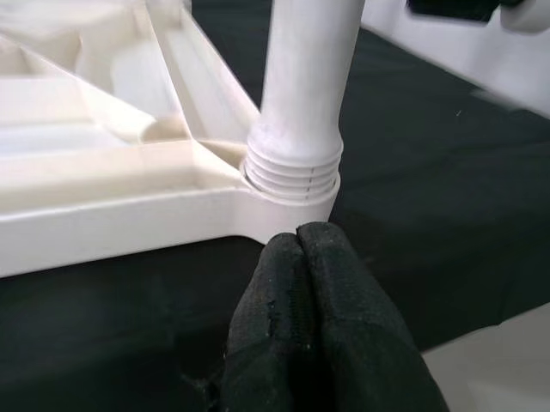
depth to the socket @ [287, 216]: 20.2cm
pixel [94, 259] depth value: 20.4cm
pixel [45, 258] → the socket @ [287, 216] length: 13.5cm
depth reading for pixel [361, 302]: 6.4cm
